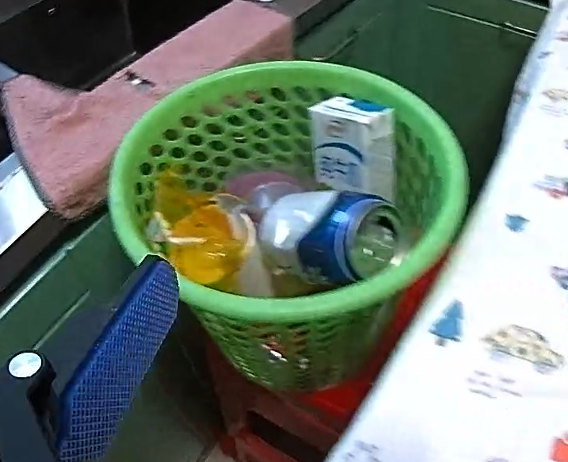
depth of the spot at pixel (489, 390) 9.7 inches
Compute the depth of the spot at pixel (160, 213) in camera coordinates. 12.9 inches
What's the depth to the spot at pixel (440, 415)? 9.5 inches
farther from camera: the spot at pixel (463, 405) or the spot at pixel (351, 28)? the spot at pixel (351, 28)
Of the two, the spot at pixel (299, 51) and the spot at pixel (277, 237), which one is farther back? the spot at pixel (299, 51)
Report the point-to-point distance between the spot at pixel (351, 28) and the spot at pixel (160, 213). 21.5 inches
